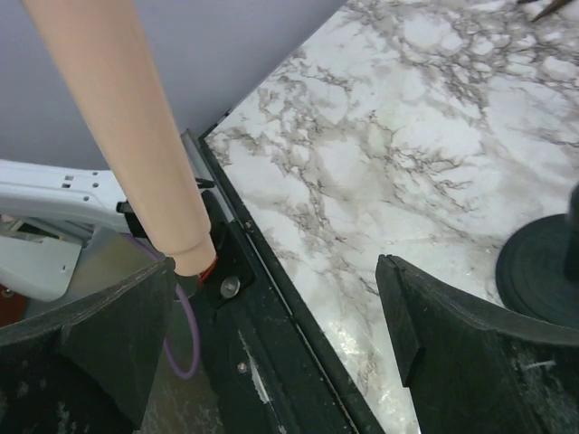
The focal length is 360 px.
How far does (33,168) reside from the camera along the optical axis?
0.393 metres

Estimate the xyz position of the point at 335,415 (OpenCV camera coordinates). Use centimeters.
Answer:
(4.0, 18.4, 33.0)

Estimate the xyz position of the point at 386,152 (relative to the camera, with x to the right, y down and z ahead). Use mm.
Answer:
(115, -82, 431)

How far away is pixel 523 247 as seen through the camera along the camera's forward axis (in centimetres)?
29.7

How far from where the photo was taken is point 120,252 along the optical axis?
63.5 cm

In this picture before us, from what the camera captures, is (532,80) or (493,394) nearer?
(493,394)

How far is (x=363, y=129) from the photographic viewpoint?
18.37 inches

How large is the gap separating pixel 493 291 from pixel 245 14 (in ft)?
1.881

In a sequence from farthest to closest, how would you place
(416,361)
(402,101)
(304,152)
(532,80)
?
(304,152) > (402,101) > (532,80) > (416,361)

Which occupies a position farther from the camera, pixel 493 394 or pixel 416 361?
pixel 416 361

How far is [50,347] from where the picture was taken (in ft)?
0.241

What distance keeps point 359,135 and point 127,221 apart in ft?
1.000

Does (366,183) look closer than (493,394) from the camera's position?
No

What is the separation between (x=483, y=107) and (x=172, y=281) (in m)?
0.388

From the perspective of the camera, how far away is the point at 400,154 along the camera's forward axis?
1.376 feet

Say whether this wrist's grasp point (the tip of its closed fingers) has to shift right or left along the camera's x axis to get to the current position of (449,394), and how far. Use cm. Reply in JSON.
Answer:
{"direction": "right", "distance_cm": 4.6}

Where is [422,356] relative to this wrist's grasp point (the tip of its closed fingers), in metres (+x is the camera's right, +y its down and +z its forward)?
(0.045, 0.022, -0.042)

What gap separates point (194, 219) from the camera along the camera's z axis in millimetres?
193

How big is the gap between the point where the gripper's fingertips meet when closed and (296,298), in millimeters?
272

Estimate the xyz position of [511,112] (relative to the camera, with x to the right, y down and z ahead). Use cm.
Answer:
(23.2, -11.3, 37.1)

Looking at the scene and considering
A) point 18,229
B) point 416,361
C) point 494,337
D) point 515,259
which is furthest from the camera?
point 18,229

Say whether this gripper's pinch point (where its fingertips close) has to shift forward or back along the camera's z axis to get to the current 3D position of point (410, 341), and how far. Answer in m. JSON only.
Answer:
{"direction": "back", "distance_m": 0.033}

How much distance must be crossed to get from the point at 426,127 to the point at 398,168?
0.198 ft

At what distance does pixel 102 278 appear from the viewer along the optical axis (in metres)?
0.628

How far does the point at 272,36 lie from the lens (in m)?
0.649

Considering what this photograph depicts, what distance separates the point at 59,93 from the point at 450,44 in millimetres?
588

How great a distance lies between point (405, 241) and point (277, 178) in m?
0.215
